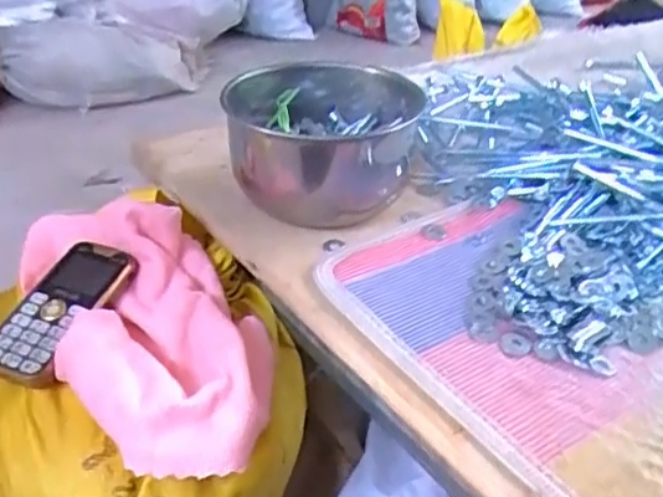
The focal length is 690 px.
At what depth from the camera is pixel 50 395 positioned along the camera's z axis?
1.588ft

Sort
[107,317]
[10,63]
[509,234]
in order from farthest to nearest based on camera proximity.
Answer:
1. [10,63]
2. [509,234]
3. [107,317]

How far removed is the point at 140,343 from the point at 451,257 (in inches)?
9.68

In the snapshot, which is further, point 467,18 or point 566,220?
point 467,18

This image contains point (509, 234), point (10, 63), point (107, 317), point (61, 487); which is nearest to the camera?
point (61, 487)

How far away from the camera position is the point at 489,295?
0.50m

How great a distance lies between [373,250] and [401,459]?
0.583 feet

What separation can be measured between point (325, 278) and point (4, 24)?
1.41 m

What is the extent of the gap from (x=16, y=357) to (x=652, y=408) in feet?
1.38

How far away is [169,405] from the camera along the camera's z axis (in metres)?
0.46

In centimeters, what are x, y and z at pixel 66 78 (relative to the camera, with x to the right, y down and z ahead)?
(-81.7, -52.2, 213.1)

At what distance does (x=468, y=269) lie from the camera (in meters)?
0.53

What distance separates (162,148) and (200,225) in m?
0.14

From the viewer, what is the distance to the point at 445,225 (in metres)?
0.58

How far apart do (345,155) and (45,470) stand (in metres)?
0.32

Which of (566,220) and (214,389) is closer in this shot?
(214,389)

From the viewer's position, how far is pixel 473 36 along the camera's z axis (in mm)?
1574

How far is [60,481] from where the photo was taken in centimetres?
45.8

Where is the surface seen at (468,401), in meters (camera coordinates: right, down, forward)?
(0.081, 0.091, 0.409)

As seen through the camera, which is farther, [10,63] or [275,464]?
[10,63]

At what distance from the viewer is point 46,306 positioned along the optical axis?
0.51 meters

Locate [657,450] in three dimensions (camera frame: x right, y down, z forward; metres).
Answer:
(0.181, 0.112, 0.384)

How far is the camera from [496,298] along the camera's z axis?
492 millimetres
